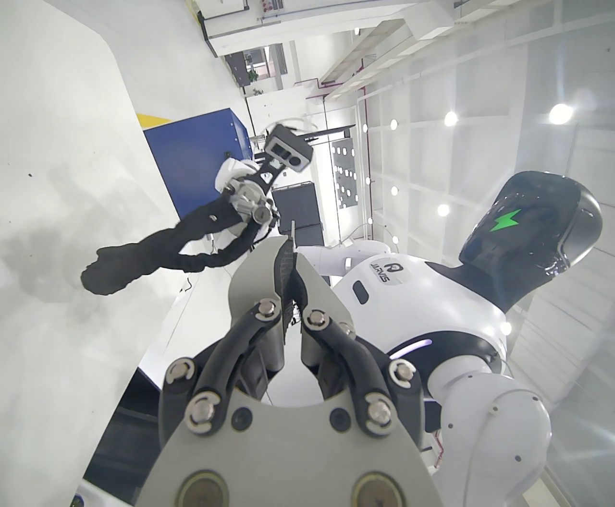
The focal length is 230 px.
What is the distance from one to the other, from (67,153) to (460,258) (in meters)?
0.736

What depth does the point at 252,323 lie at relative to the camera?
86mm

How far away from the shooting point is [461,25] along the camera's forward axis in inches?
136.30

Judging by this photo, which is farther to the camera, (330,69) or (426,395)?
(330,69)

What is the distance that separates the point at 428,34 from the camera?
3.510 metres

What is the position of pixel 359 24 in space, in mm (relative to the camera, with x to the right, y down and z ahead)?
(1177, -4193, 3860)

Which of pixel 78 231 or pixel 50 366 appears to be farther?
pixel 78 231

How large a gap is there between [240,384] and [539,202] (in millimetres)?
555

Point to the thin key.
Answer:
(291, 231)

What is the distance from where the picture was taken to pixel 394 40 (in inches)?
181.40

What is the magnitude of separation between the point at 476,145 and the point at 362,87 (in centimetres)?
399.6

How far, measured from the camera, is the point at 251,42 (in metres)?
4.044

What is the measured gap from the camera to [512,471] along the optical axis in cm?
20.4

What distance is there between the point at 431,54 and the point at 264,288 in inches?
245.68

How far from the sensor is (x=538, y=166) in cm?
313.3

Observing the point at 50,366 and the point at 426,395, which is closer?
the point at 50,366

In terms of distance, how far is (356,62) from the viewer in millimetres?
5683

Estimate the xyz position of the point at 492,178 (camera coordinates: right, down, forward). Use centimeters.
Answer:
(333.1, -132.9, 367.5)
